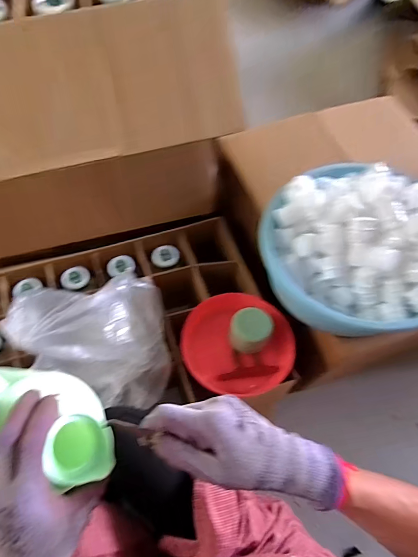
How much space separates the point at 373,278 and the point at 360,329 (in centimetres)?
9.7

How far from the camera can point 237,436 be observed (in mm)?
257

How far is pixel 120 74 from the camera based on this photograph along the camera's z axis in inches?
25.51

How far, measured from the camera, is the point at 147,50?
65.1 cm

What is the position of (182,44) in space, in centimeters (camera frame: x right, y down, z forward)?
(-5.0, -36.3, 65.0)

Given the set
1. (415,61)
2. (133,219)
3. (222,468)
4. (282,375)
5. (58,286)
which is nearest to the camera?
(222,468)

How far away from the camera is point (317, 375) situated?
866 millimetres

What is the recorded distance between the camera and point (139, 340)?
2.306 ft

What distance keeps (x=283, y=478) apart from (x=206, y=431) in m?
0.071

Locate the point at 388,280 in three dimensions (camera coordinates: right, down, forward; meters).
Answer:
(0.318, 0.016, 0.685)

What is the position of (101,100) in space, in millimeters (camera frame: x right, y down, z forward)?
(-188, -290, 646)

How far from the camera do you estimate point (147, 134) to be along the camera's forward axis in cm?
65.2

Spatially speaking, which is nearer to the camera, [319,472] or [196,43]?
[319,472]

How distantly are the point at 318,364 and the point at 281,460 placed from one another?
24.92 inches

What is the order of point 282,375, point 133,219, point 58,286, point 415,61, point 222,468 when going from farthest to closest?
point 415,61, point 133,219, point 58,286, point 282,375, point 222,468

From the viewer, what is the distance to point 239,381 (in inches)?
28.31

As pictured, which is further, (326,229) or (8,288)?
(8,288)

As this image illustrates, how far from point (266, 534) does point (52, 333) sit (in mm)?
437

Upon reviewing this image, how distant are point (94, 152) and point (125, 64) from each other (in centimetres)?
14.4

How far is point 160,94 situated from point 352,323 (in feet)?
1.695

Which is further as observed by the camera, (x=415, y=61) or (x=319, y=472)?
(x=415, y=61)

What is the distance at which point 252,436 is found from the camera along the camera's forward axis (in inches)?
10.30

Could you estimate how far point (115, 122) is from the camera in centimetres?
64.9
